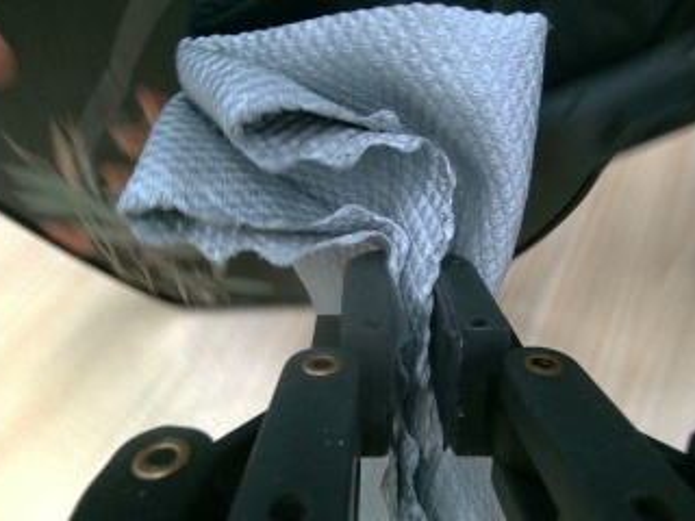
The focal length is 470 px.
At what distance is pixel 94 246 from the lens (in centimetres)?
15.7

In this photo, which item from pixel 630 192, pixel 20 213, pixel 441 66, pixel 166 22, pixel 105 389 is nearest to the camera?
pixel 441 66

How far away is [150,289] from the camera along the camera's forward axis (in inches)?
7.25

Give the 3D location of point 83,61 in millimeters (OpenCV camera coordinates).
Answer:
(-56, -42, 102)

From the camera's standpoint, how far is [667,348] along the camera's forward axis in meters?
0.191

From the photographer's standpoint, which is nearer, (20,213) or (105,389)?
(20,213)

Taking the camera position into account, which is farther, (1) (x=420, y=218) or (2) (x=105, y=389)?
(2) (x=105, y=389)

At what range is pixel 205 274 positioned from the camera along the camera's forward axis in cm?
17.5

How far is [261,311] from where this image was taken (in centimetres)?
19.6

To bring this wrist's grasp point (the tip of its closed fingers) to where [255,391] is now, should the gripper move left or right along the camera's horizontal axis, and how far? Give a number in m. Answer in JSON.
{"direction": "left", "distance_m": 0.048}

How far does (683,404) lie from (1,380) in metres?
0.265

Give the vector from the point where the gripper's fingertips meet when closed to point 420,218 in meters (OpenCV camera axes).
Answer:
(0.000, -0.015, -0.027)

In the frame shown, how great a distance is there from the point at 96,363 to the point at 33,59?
122 mm

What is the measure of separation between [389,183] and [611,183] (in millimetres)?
188

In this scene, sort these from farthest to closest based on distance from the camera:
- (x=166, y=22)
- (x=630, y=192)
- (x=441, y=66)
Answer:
(x=630, y=192) > (x=166, y=22) > (x=441, y=66)

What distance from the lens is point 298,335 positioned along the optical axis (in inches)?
7.54

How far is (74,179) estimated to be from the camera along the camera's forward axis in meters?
0.130

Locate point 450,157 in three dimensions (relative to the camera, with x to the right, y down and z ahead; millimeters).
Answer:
(19, -19, 84)

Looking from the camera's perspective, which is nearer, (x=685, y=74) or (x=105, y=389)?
(x=685, y=74)

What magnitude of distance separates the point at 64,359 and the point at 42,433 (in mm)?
27

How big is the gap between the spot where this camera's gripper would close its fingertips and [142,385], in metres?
0.121

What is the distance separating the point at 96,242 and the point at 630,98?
0.162 m

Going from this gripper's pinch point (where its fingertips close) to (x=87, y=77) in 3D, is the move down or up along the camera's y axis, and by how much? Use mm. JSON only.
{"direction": "up", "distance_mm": 48}

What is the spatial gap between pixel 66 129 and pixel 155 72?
0.030 m

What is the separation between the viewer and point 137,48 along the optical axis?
0.099m

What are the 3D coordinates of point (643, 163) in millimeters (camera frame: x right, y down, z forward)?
(150, -49, 233)

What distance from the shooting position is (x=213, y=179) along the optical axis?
0.083 m
